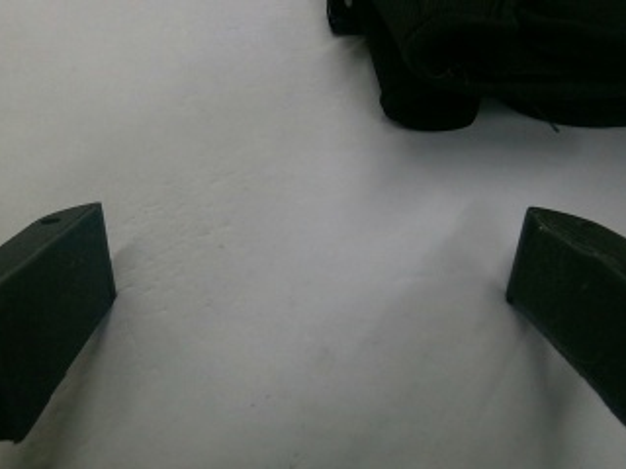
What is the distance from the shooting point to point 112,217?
10.2 cm

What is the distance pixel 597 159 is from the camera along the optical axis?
12.2 centimetres

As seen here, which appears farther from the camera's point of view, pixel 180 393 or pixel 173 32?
pixel 173 32

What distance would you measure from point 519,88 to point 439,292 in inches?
2.07

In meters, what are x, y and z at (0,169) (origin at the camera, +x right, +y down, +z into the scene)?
(-0.081, -0.017, 0.105)

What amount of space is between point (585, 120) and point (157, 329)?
0.126 metres

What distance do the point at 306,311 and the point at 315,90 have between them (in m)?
0.065

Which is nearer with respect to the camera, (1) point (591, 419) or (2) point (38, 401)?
(2) point (38, 401)

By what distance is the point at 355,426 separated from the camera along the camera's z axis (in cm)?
8.8

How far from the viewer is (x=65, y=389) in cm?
8.5

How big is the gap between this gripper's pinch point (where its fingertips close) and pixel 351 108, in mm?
37

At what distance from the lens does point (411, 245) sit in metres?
0.106

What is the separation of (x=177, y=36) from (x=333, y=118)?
5.6cm

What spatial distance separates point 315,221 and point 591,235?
56 mm

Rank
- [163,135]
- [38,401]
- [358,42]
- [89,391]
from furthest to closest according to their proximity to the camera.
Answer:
[358,42] → [163,135] → [89,391] → [38,401]

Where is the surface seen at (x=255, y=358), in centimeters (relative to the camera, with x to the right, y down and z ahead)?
(-1.3, 2.7, 9.1)

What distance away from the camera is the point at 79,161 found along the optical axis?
0.107 metres

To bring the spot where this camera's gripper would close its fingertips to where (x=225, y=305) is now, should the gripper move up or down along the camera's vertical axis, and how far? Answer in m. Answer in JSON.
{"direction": "down", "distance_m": 0.021}

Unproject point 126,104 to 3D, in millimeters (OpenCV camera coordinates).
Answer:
(-53, -37, 116)

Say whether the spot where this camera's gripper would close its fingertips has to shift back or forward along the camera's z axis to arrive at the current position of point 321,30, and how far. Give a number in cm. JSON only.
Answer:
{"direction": "forward", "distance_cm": 2.6}

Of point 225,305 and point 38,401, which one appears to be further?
point 225,305

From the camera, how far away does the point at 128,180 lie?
4.19 inches

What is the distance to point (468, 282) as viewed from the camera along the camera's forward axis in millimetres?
103

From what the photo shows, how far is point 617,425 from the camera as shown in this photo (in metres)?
0.092

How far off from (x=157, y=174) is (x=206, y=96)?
0.028 m

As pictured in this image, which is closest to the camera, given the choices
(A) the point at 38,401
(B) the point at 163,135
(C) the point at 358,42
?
(A) the point at 38,401

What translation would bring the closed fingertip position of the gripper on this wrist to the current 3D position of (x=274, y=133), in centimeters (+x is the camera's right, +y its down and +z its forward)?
(-0.8, -2.3, 0.8)
